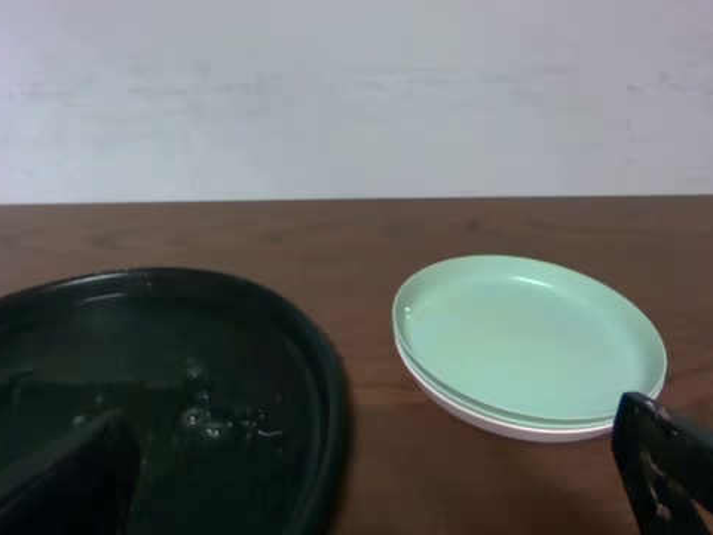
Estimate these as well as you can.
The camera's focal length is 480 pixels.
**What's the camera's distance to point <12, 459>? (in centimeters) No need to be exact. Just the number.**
29

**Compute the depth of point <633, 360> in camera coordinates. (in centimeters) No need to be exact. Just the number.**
33

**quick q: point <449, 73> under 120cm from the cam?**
Yes

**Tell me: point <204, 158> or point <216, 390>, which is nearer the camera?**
point <216, 390>

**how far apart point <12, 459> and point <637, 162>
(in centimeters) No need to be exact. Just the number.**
66

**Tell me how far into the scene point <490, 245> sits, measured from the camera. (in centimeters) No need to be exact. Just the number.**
50

